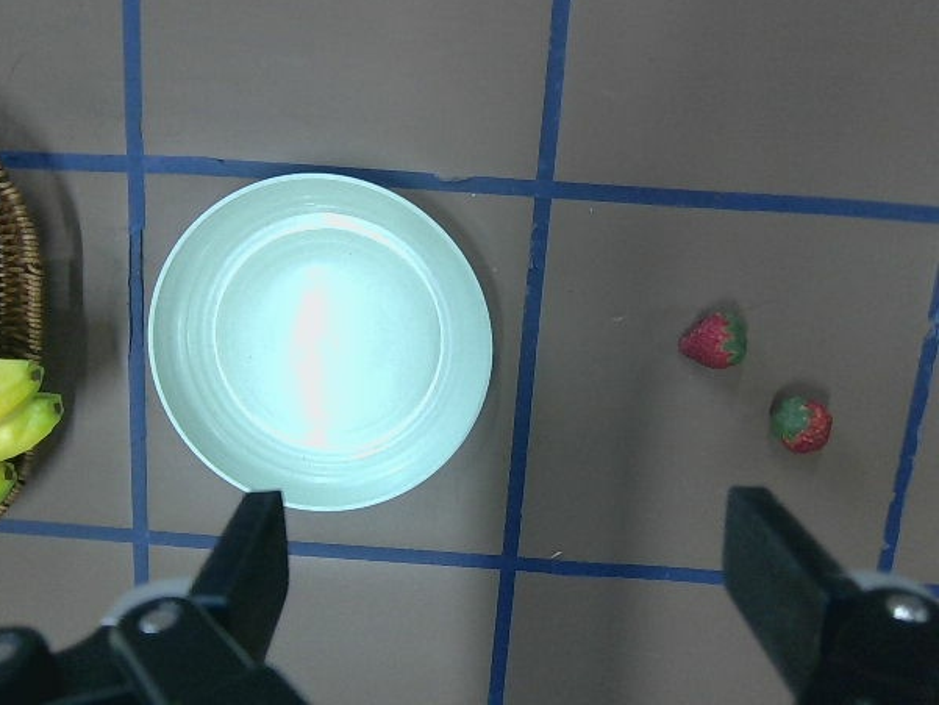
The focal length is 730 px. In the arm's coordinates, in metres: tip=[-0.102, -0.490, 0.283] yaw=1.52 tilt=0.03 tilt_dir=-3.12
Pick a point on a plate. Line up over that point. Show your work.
Plate: pixel (319, 322)
Where the gripper would land: (483, 315)
Error right in the picture ≈ -0.098 m
Error up in the picture ≈ -0.005 m
Picture right, in the arm's axes = (cos(yaw), sin(yaw)) = (cos(1.52), sin(1.52)) = (0.051, 0.999)
Picture up, in the arm's axes = (-sin(yaw), cos(yaw)) = (-0.999, 0.051)
Move = error right × picture right + error up × picture up = -0.098 × (0.051, 0.999) + (-0.005) × (-0.999, 0.051) = (0.000, -0.098) m
Target = tip + move = (-0.102, -0.490) + (0.000, -0.098) = (-0.102, -0.588) m
Length of the move = √(0.000² + (-0.098)²) = 0.098 m
Lined up before the move (within 0.02 m)? 0.098 ≥ 0.02, so no
